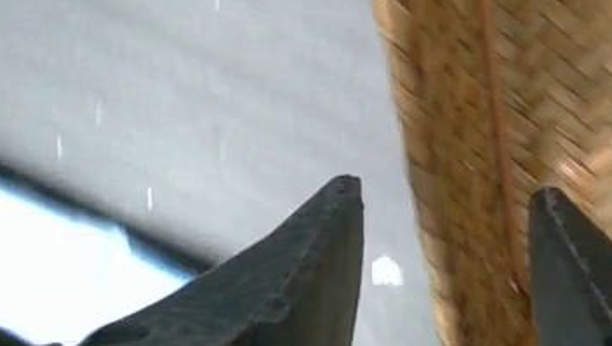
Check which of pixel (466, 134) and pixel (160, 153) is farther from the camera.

Pixel (160, 153) sits farther back.

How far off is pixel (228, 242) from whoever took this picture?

Somewhere near 26.2 cm.

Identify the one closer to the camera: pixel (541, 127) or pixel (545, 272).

Looks like pixel (545, 272).

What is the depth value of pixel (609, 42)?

Roughly 17.6 cm.

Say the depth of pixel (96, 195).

About 27.6 cm from the camera.

